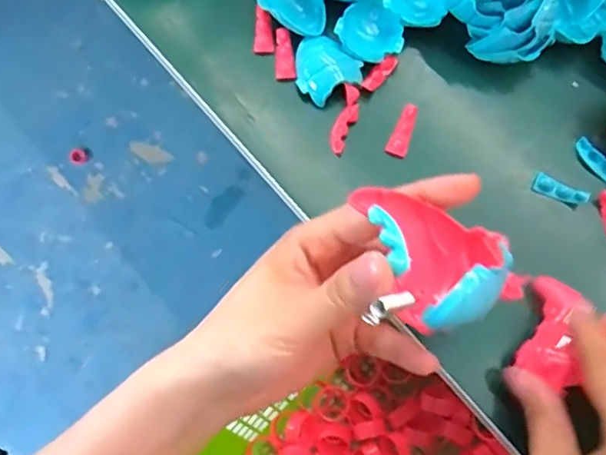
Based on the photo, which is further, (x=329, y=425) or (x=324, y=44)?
(x=329, y=425)

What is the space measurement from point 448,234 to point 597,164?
0.142 metres

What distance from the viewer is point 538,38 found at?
312 mm

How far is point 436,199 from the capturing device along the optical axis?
23.1cm

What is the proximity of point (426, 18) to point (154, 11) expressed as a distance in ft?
1.369

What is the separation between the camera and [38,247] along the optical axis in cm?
110.0

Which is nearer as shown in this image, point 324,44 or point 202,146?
point 324,44

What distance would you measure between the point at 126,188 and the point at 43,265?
0.672 ft

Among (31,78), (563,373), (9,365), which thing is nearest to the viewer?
(563,373)

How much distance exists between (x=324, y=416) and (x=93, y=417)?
7.70 inches

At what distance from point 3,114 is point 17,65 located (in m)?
0.118

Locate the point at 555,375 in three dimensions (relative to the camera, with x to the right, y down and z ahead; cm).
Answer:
(12.1, 7.1, 27.0)

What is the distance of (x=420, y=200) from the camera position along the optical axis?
23.1 centimetres

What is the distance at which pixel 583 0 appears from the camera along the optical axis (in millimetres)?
321

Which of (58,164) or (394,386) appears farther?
(58,164)

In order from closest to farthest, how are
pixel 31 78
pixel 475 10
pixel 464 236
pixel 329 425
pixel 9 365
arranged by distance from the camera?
pixel 464 236 → pixel 475 10 → pixel 329 425 → pixel 9 365 → pixel 31 78

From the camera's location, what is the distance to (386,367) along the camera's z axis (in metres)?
0.432

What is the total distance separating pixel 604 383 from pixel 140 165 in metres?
1.033

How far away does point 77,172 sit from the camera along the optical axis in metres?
1.130

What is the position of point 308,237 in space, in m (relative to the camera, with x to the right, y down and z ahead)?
(0.003, 0.005, 0.253)

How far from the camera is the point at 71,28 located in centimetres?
125.4

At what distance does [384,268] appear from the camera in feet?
0.669

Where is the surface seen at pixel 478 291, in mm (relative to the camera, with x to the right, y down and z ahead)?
(63, 23, 202)
